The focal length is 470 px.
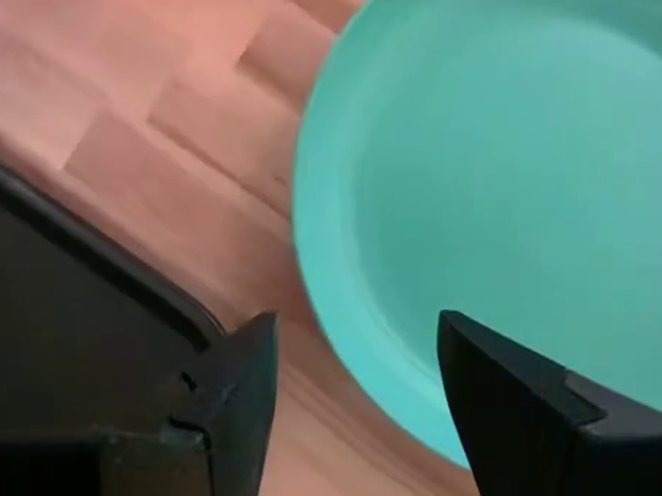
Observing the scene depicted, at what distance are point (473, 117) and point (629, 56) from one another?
0.079 metres

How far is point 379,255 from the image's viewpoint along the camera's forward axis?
0.223 meters

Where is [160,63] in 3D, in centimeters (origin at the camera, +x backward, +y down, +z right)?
(-23.4, -9.2, -8.5)

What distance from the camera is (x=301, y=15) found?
23.3cm

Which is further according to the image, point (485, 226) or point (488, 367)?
point (485, 226)

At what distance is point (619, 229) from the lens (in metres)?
0.230

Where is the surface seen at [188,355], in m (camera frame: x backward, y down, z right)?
(-0.230, 0.053, -0.070)

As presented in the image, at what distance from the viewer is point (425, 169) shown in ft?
0.740

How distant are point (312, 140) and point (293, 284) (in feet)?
0.235

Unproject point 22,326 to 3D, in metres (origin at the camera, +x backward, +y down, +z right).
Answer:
(-0.230, 0.039, -0.154)

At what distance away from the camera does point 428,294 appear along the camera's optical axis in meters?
0.226

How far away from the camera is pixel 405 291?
8.86 inches

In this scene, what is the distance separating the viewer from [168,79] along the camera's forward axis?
0.233m

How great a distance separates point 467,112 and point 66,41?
20.3 cm

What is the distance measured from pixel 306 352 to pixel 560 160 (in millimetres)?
154

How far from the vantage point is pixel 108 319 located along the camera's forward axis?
23.0 centimetres

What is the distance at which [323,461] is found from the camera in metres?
0.231

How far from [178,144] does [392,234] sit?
11.4cm

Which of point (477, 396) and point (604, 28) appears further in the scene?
point (604, 28)

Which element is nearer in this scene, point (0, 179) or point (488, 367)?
point (488, 367)

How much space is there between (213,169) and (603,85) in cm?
19.3
